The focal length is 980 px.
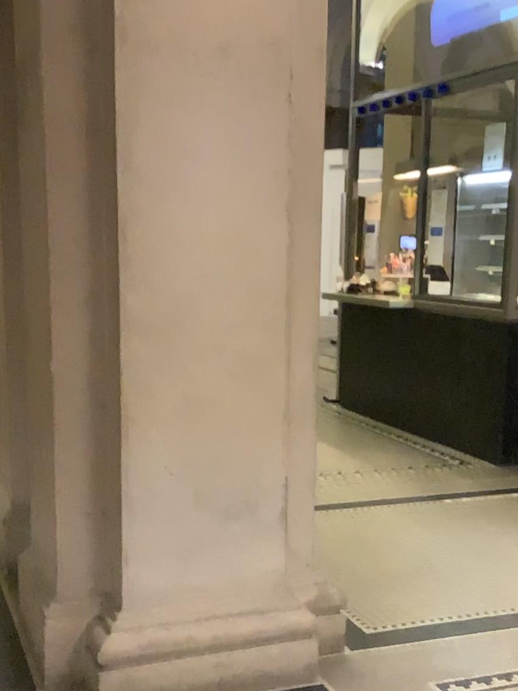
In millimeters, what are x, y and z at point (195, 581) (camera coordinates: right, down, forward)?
(-199, 731, 3016)

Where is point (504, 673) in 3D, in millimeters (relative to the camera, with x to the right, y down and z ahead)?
(804, 1074, 3141)

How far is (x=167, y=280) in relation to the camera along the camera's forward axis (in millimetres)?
2902

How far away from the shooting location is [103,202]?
290cm

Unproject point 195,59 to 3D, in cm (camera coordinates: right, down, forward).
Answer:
(-18, -81, 286)

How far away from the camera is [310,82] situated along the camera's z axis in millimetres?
3136

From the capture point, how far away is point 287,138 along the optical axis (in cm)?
307

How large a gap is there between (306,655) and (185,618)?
425 millimetres

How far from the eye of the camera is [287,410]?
127 inches

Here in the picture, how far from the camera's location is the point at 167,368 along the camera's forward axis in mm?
2929

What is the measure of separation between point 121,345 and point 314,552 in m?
1.25

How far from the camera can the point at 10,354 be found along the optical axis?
3.88 meters

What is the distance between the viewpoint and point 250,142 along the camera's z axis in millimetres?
2970

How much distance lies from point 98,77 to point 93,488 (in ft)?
4.01

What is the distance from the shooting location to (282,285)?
10.3ft
